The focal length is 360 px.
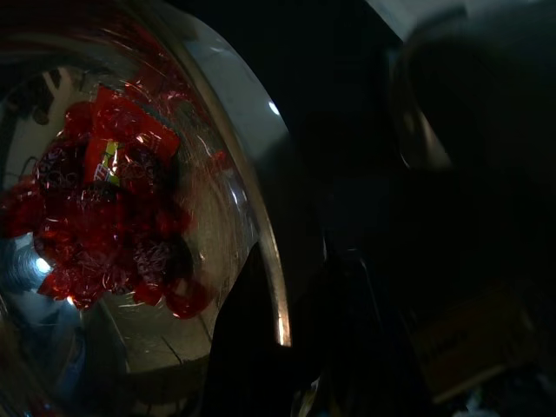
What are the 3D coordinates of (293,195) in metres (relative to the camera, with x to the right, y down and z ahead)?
(0.002, -0.003, 0.070)

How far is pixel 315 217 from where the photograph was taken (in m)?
0.073

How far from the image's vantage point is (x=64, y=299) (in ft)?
0.574

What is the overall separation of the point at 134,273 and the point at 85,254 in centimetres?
2.6

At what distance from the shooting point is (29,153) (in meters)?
0.163

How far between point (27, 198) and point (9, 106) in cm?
4.1

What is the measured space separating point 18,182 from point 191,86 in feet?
0.486

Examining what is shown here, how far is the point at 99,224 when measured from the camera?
15.0 cm

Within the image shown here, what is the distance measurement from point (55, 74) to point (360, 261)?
0.143 m

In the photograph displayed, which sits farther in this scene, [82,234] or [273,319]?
[82,234]

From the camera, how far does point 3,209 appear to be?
0.552ft

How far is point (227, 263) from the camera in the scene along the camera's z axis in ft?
0.439

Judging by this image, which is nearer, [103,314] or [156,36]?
[156,36]

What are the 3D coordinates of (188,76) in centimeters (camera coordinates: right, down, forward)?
(-1.7, -2.4, 6.5)

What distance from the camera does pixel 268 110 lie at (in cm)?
7.2

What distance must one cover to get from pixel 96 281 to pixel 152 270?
3.6cm

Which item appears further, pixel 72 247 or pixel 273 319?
pixel 72 247

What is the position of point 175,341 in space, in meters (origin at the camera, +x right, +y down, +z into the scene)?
(-0.047, 0.060, 0.158)

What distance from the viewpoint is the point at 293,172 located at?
7.1 cm

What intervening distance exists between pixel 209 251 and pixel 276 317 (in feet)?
0.253

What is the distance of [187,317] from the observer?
0.153 m
